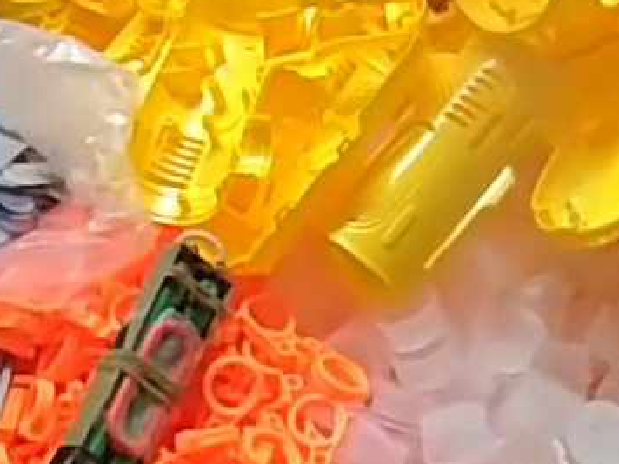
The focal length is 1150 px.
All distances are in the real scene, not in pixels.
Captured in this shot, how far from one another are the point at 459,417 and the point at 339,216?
9.8cm

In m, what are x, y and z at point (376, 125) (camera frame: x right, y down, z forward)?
(0.028, -0.044, 0.479)

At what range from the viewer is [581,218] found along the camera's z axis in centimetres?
46.8

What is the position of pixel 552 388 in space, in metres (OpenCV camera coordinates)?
(0.098, 0.063, 0.471)

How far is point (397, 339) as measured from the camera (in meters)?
0.483

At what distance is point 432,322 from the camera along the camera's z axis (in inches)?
18.95

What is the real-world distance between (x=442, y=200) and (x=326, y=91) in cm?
8.1

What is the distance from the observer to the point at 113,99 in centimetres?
49.7

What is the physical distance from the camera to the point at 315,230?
49.3 centimetres

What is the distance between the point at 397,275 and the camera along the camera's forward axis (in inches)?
18.87

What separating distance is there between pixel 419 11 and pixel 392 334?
14.6 cm

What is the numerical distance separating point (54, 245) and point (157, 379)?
3.07 inches

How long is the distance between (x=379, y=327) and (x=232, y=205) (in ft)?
0.276

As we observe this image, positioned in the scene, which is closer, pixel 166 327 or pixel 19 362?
pixel 166 327

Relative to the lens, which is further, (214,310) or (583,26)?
(583,26)

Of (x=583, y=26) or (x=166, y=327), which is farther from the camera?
(x=583, y=26)

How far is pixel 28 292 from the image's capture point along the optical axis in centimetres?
47.6

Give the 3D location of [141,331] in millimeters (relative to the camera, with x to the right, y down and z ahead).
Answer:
(-64, 38, 445)

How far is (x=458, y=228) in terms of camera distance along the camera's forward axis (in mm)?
481

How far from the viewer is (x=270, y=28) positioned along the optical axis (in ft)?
1.779

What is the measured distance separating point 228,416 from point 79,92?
15.4cm
